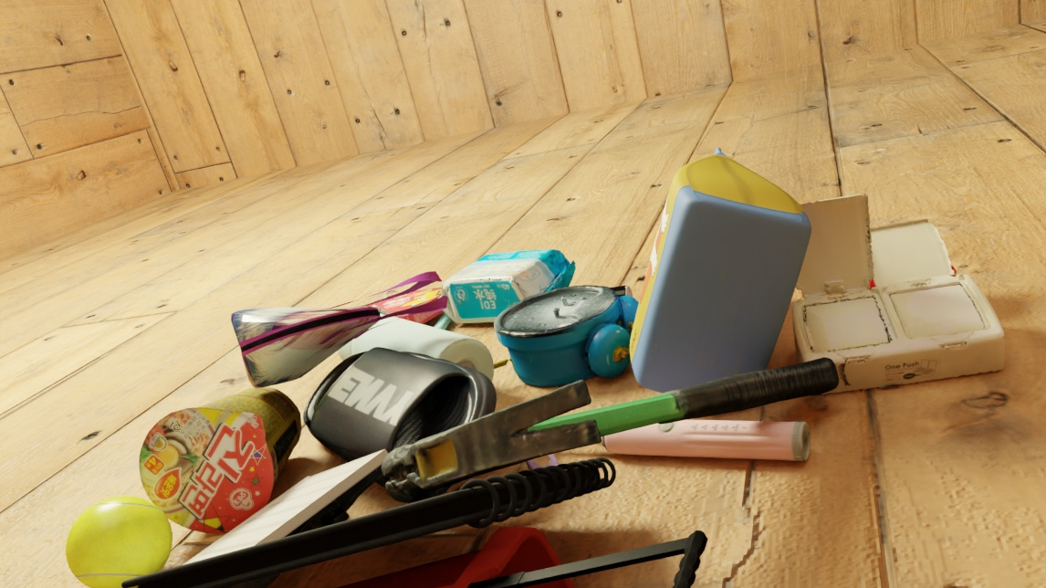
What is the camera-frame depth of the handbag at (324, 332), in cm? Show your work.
Opposite edges: (240, 348), (446, 306)
Real span parallel to the image plane ≈ 17.9 cm
Span in pixels = √((446 − 240)² + (348 − 306)²) = 210 px
Focal length ≈ 840 px
Depth = focal length × real span ÷ span in pixels = 840 × 17.9 ÷ 210 = 71.6 cm
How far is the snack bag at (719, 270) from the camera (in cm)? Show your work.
Opposite edges: (718, 148), (647, 389)
Real span parallel to the image plane ≈ 20.6 cm
Span in pixels = √((718 − 647)² + (389 − 148)²) = 251 px
Depth = focal length × real span ÷ span in pixels = 840 × 20.6 ÷ 251 = 68.9 cm
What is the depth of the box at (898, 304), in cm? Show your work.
Opposite edges: (793, 329), (1003, 329)
Real span parallel to the image plane ≈ 16.3 cm
Span in pixels = 1003 − 793 = 210 px
Depth = focal length × real span ÷ span in pixels = 840 × 16.3 ÷ 210 = 65.2 cm
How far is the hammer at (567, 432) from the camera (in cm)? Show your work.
Opposite edges: (382, 475), (829, 360)
Real span parallel to the image plane ≈ 27.7 cm
Span in pixels = √((829 − 382)² + (475 − 360)²) = 462 px
Depth = focal length × real span ÷ span in pixels = 840 × 27.7 ÷ 462 = 50.4 cm
